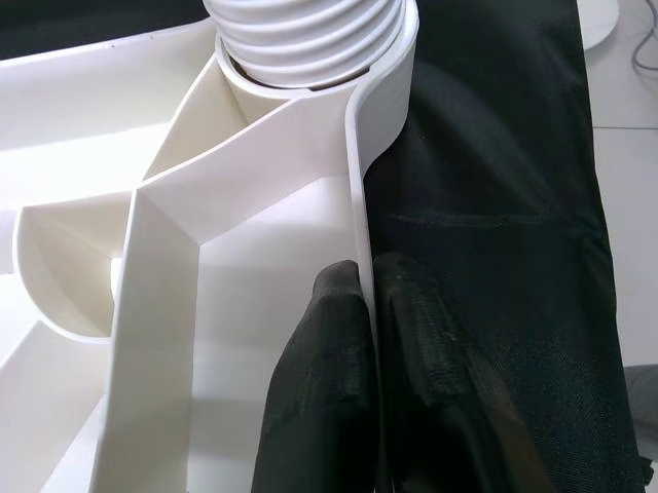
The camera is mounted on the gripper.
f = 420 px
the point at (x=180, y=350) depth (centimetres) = 12.7
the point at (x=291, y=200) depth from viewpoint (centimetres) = 14.7
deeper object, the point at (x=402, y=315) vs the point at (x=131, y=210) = point at (x=131, y=210)
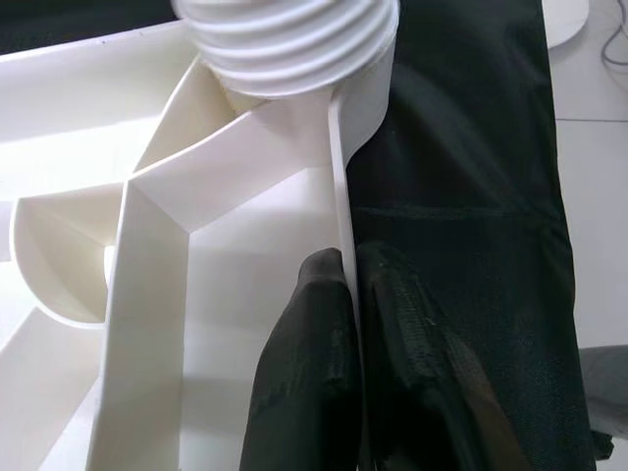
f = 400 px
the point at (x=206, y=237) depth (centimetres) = 14.8
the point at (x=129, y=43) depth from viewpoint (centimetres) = 14.3
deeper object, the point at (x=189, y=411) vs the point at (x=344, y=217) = point at (x=189, y=411)
